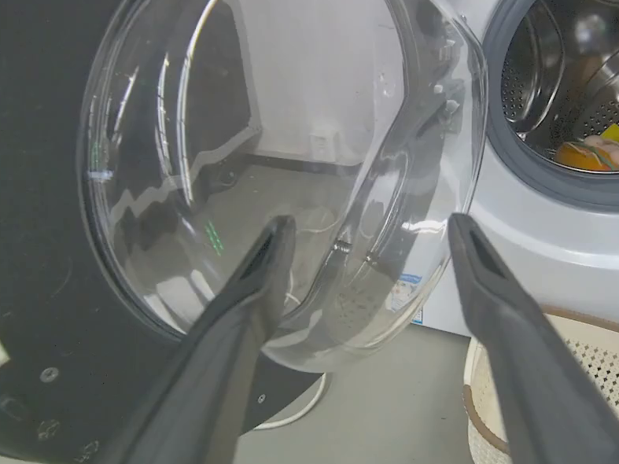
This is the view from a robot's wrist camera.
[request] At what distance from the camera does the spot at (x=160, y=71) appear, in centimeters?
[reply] 19.0 centimeters
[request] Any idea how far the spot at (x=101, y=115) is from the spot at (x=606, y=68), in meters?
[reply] 0.841 meters
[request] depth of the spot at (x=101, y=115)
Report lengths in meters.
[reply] 0.187 meters
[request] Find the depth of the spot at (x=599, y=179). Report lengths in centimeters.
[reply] 45.4 centimeters
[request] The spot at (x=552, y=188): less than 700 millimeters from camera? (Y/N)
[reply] Y
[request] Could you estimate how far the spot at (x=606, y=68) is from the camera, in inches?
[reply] 24.8 inches
